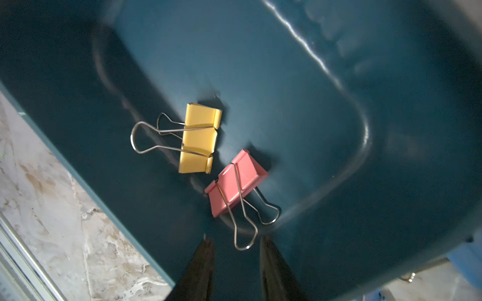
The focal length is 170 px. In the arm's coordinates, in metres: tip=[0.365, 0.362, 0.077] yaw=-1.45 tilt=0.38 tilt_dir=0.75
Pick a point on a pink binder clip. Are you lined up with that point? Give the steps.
Pink binder clip: at (243, 174)
Going straight down, the gripper lands at: (252, 202)
Gap right in the image ≈ -0.005 m
Gap up in the image ≈ 0.028 m
Image right, in the arm's axes = (cos(yaw), sin(yaw)) = (cos(-1.45), sin(-1.45)) = (0.121, -0.993)
Image up, in the arm's axes = (-sin(yaw), cos(yaw)) = (0.993, 0.121)
Move = gap right × image right + gap up × image up = -0.005 × (0.121, -0.993) + 0.028 × (0.993, 0.121) = (0.027, 0.008) m
New position = tip + move = (0.365, 0.362) + (0.027, 0.008) = (0.392, 0.370) m
Distance to move = √(0.027² + 0.008²) = 0.028 m
Lined up (within 0.02 m)? 0.028 ≥ 0.02, so no
